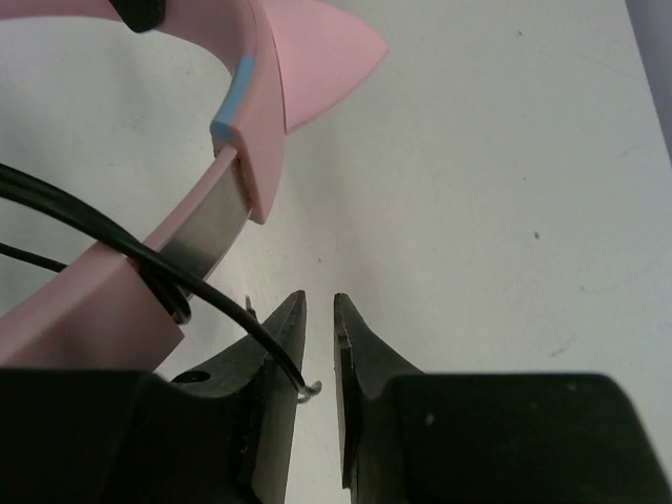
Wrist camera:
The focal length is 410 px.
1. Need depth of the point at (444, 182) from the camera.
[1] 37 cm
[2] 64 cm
[1]
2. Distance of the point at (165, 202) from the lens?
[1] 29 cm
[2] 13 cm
[1]
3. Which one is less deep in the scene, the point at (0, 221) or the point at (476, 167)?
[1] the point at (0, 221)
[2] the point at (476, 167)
[1]
